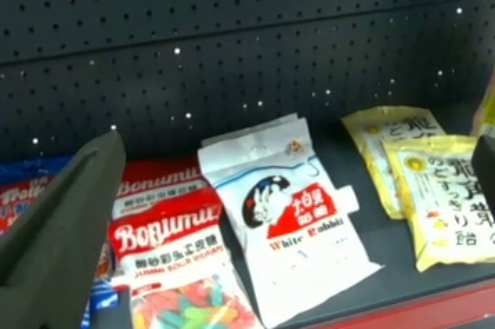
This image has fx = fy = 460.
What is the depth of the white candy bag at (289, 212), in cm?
53.4
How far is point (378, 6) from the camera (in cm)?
55.8
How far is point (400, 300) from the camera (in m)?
0.473
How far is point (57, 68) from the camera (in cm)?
50.8
